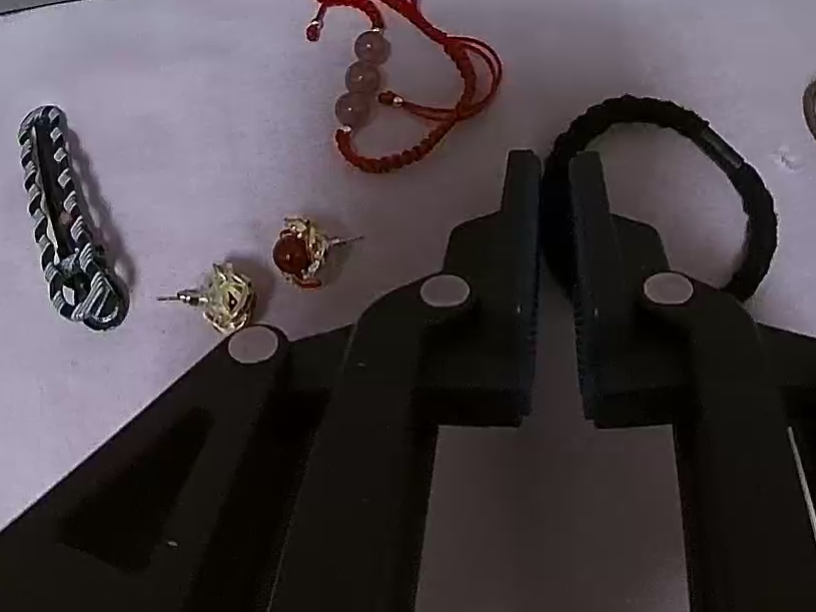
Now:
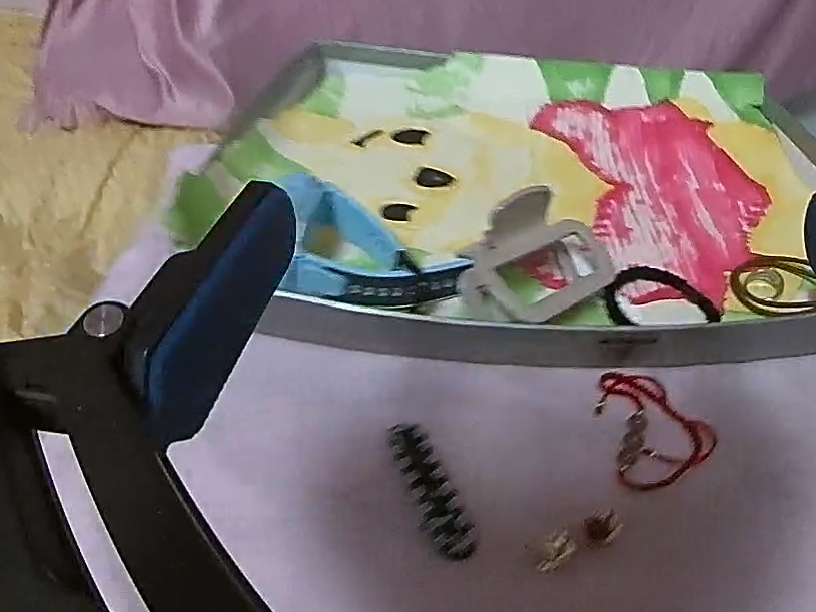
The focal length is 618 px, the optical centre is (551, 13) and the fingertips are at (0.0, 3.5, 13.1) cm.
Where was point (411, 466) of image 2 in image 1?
[34, 176]
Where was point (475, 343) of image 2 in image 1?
out of view
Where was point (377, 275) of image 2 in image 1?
out of view
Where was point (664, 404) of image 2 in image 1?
[415, 13]
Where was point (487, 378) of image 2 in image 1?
[159, 14]
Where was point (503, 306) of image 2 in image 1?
out of view
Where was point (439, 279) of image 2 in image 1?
out of view
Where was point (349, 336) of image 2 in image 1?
out of view
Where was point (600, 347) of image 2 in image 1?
out of view
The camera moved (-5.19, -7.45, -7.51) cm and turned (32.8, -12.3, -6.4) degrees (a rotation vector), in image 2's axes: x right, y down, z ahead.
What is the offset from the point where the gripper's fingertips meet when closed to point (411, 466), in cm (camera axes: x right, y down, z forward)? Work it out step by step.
Same point in image 1: (34, 176)
Lens distortion: too large to triangulate
Depth: about 16.4 cm
Right of the camera: about -4.8 cm
Down from the camera: about 15.4 cm
From the fingertips = (right, down, depth) - fingertips = (-4.8, 15.4, 16.4) - (0.0, 3.5, 13.1) = (-4.8, 11.9, 3.3) cm
Between the fingers? no
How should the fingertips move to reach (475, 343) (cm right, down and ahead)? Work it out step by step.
Same point in image 1: out of view, so can't triangulate
Depth: about 20.7 cm
Right of the camera: about -2.9 cm
Down from the camera: about 12.4 cm
From the fingertips = (right, down, depth) - fingertips = (-2.9, 12.4, 20.7) - (0.0, 3.5, 13.1) = (-2.9, 8.9, 7.6) cm
Between the fingers? no
